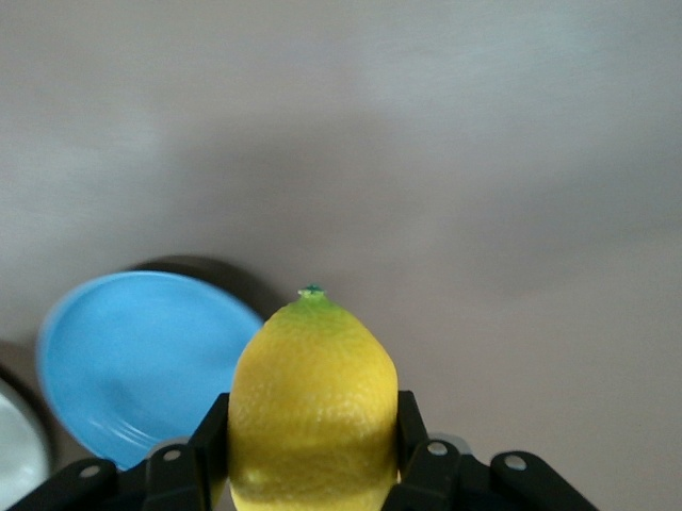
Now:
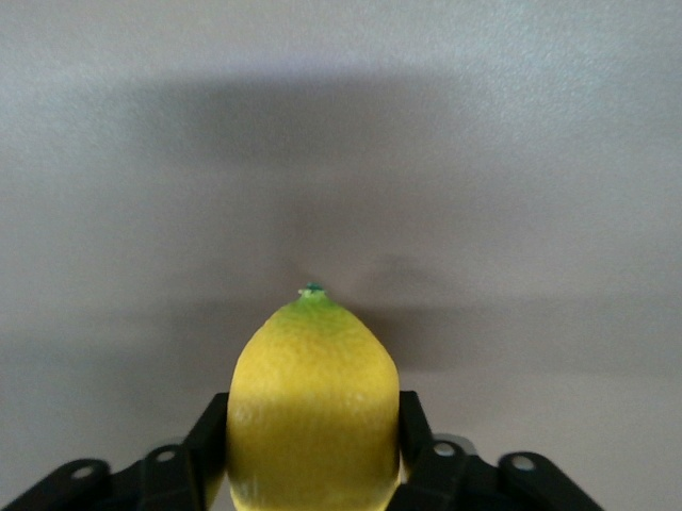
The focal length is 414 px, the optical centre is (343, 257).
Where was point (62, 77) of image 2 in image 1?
[423, 119]
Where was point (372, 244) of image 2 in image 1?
[619, 178]
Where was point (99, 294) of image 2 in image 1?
[435, 255]
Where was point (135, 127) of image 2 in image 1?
[468, 139]
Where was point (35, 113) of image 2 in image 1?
[403, 145]
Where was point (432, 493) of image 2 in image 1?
on the gripper
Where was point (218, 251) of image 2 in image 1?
[520, 206]
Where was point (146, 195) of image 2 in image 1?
[473, 180]
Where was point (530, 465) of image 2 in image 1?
on the gripper
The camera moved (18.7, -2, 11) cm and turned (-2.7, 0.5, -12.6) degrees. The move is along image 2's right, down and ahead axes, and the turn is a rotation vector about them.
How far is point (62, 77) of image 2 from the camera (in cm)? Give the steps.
Same point in image 1: (423, 119)
Lens distortion: small
Without the rotation = (423, 119) rotated by (2.7, -0.5, 12.6) degrees = (451, 118)
Disparity in x = 451 − 62 = 389 px
Pixels from centre = 451 − 343 = 108 px
Depth = (focal length × move right − pixels from centre × move ahead) ÷ disparity = (414 × 18.7 − 108 × 11) ÷ 389 = (7741.8 − 1188) ÷ 389 = 6553.8 ÷ 389 = 16.8 cm
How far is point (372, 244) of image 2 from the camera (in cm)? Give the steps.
Same point in image 1: (619, 178)
Lens distortion: small
Without the rotation = (619, 178) rotated by (2.7, -0.5, 12.6) degrees = (628, 220)
Disparity in x = 628 − 372 = 256 px
Pixels from centre = 628 − 343 = 285 px
Depth = (focal length × move right − pixels from centre × move ahead) ÷ disparity = (414 × 18.7 − 285 × 11) ÷ 256 = (7741.8 − 3135) ÷ 256 = 4606.8 ÷ 256 = 18.0 cm
